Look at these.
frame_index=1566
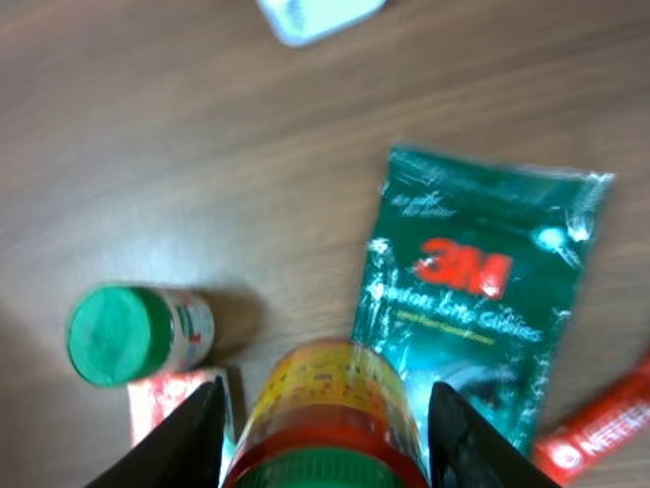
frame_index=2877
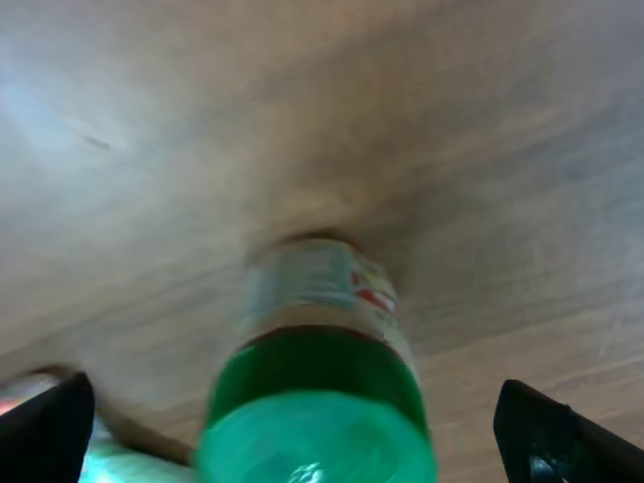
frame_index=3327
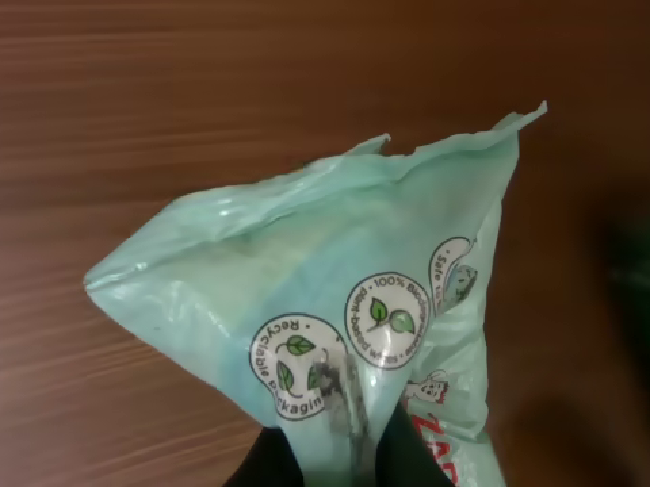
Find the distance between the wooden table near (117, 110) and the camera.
around 18.3 centimetres
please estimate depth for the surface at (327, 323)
around 7.3 centimetres
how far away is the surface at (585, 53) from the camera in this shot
around 24.8 centimetres
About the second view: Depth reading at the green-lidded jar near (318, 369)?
around 10.7 centimetres
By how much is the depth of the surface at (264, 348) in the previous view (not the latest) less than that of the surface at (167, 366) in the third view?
6.7 centimetres
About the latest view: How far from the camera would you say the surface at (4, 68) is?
around 17.3 centimetres
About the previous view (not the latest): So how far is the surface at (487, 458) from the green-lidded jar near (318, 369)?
around 18.1 centimetres
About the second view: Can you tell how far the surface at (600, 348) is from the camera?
around 20.4 centimetres
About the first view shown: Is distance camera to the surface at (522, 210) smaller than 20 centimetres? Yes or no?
no
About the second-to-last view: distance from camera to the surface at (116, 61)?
around 14.6 centimetres
